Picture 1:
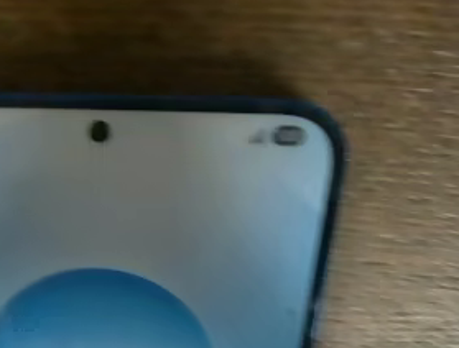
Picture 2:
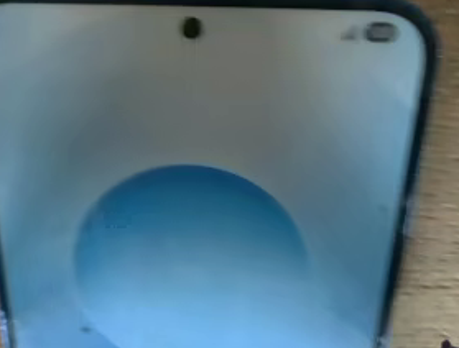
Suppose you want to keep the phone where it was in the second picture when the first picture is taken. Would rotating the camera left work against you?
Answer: no
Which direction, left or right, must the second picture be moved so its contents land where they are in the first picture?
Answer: left
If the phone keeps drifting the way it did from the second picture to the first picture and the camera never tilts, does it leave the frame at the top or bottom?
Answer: bottom
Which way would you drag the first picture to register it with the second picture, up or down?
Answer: up
